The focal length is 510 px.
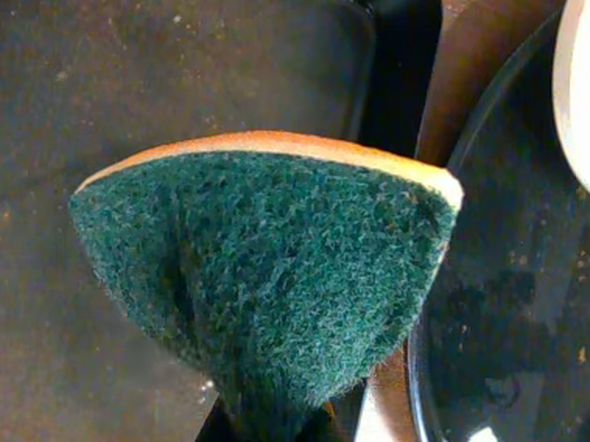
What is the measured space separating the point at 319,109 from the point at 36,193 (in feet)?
0.40

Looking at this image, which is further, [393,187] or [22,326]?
[22,326]

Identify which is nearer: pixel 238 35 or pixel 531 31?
pixel 238 35

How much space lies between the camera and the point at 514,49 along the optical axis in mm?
258

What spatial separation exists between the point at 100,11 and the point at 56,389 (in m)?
0.15

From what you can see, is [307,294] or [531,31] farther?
[531,31]

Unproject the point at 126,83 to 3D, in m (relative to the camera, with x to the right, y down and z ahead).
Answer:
(-0.067, -0.055, 0.200)

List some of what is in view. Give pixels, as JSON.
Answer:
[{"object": "orange foam backing", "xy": [271, 143]}]

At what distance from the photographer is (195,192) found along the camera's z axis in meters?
0.07

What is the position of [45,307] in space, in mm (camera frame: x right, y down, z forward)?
(-99, 34, 197)

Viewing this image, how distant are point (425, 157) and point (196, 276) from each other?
7.70 inches

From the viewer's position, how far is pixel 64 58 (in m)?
0.19

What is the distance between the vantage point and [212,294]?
70 millimetres

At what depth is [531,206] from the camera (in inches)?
10.43

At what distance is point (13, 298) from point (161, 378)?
6.8 cm

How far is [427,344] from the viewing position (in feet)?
0.82

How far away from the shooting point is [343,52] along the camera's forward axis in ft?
0.75

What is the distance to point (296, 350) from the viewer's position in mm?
73
